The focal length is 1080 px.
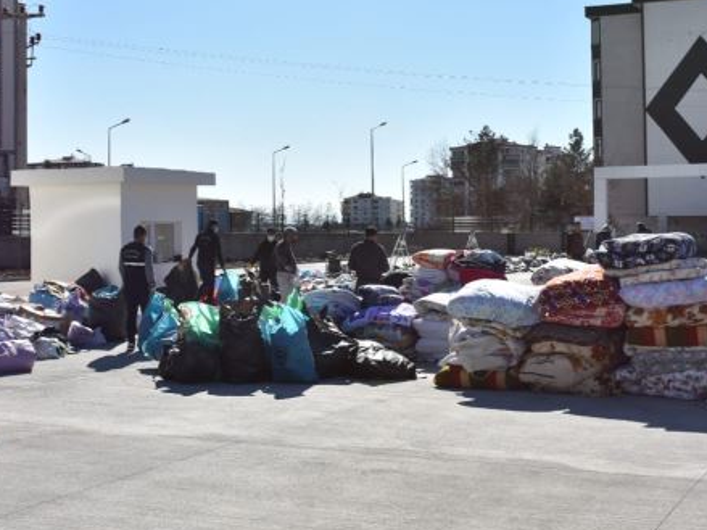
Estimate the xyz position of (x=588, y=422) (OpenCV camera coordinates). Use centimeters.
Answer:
(190, 127, 873)

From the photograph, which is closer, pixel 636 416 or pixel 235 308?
pixel 636 416

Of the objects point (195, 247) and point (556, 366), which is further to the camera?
point (195, 247)

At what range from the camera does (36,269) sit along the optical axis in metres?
19.2

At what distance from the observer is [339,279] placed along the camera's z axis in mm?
21838

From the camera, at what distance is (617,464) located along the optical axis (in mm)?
7179

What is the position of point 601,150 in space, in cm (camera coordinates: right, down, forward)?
(1447, -667, 6237)

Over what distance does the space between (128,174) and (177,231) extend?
7.10 feet

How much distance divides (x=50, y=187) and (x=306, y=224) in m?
44.7

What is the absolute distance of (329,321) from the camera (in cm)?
1218

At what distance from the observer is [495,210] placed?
72963 millimetres

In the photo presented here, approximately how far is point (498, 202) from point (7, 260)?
42917 millimetres

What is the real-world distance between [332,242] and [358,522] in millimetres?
43582

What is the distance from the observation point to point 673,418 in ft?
29.1

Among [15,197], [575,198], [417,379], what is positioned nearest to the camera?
[417,379]

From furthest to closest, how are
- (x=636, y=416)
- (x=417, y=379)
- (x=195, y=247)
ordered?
(x=195, y=247)
(x=417, y=379)
(x=636, y=416)

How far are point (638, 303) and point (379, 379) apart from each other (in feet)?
9.68

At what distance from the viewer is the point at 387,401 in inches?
391

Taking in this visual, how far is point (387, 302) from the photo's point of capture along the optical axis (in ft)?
44.3

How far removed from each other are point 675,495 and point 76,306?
10327 millimetres

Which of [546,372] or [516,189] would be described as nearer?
[546,372]

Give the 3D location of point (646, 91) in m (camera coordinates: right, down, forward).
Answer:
(16.18, -9.59, 58.77)

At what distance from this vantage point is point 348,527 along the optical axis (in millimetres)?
5706
